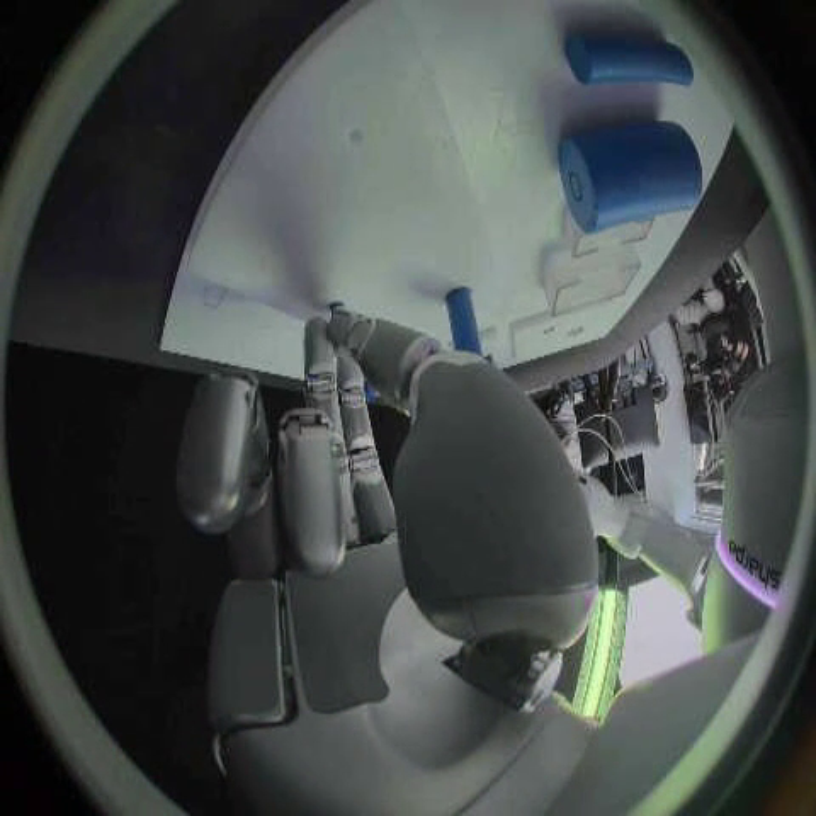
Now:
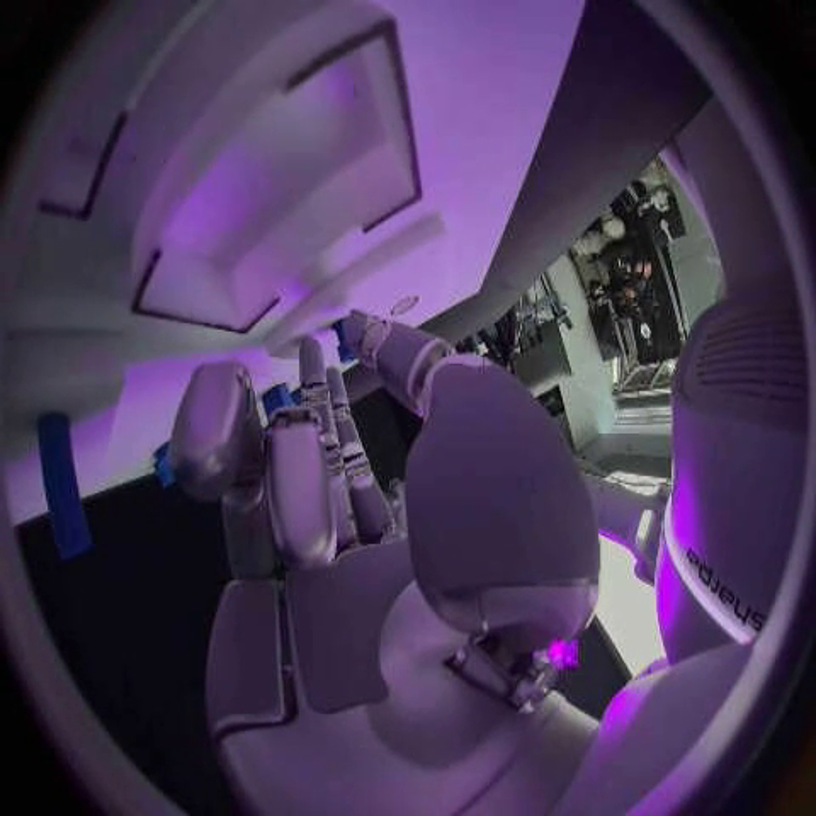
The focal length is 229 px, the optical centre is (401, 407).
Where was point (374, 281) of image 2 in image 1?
[575, 314]
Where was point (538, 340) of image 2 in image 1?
[631, 402]
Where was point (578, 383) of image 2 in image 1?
[662, 458]
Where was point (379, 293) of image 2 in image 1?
[571, 320]
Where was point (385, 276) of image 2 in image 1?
[579, 313]
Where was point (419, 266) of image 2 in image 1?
[591, 312]
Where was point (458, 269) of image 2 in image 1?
[603, 319]
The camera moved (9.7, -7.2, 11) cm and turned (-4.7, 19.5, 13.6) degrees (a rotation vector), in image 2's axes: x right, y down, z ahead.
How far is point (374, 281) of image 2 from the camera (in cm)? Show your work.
Match in image 1: (575, 314)
Lens distortion: too large to triangulate
Depth by eye ≈ 11.6 cm
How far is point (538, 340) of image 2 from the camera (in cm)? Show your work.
Match in image 1: (631, 402)
Lens distortion: too large to triangulate
Depth by eye ≈ 144.5 cm
